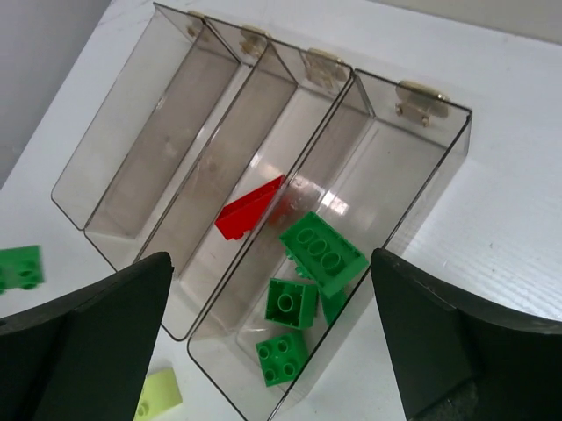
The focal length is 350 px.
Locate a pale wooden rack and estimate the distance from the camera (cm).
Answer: I can't spot any pale wooden rack.
If you stretched a string from the point at (378, 324) straight to the point at (437, 343), how long would it be?
Answer: 16.7 centimeters
I'm wondering how far the red lego at (250, 209) is from the point at (348, 68).
Answer: 12.4 centimeters
is the point at (58, 370) closer than 5 centimeters to the camera
Answer: No
